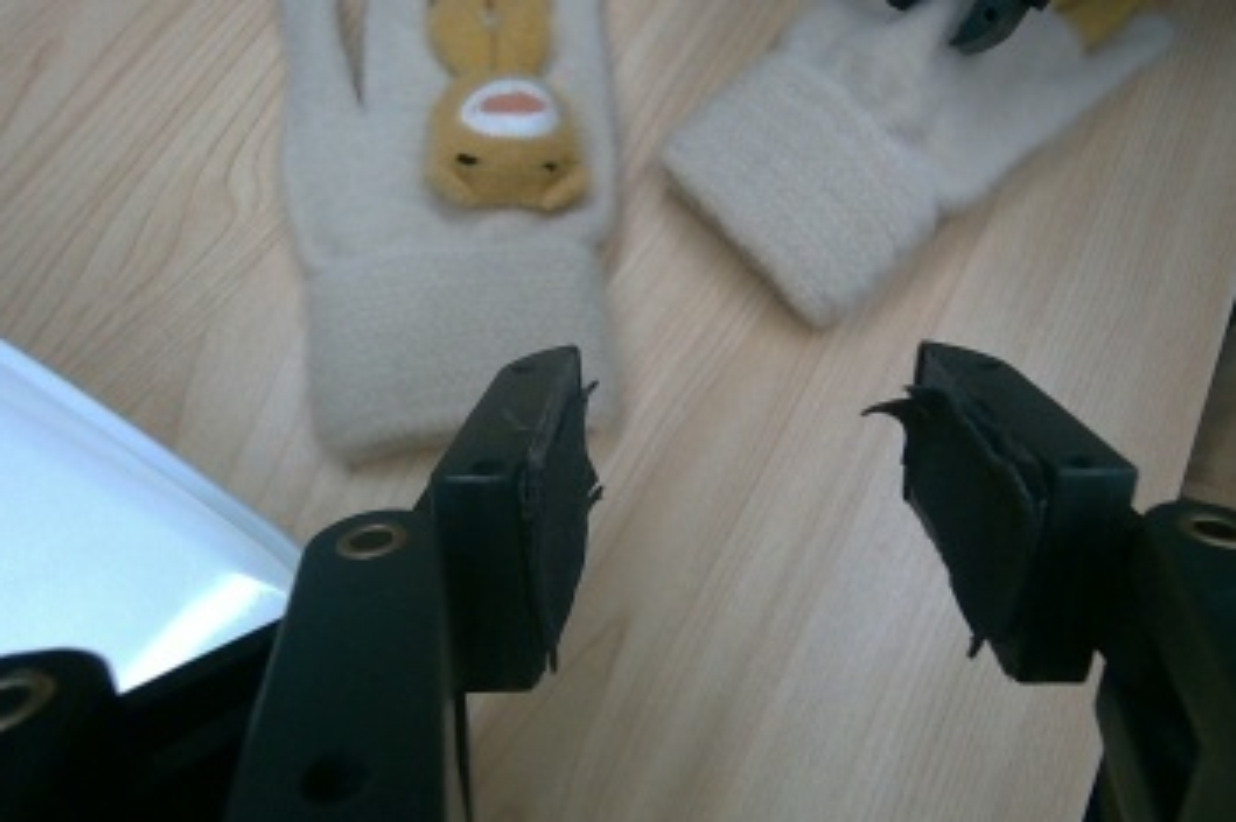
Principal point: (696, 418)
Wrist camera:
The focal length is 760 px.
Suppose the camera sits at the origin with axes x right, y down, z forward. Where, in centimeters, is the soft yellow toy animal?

(-5.1, -7.1, 19.8)

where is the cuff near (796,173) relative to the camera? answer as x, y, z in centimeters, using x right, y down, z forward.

(2.9, -7.0, 21.7)

